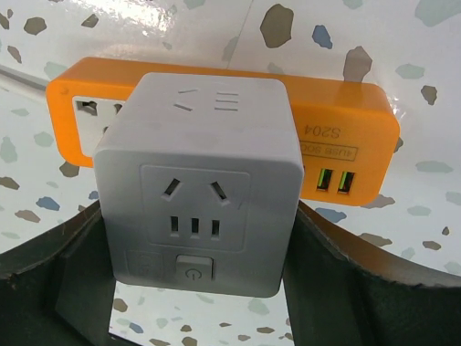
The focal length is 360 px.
**Question:** A rangefinder aimed at the white plug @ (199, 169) accidentally measured the orange socket strip instead. Is the resulting reading for the white plug too high or too low?
**Answer:** too high

**Question:** In a pixel editor, which arrow, left or right, would you hold to drag a marker placed on the white plug over to the orange socket strip?
**Answer:** right

**Question:** Is it true or false that the white plug lies on the side of the orange socket strip opposite the right?
**Answer:** true

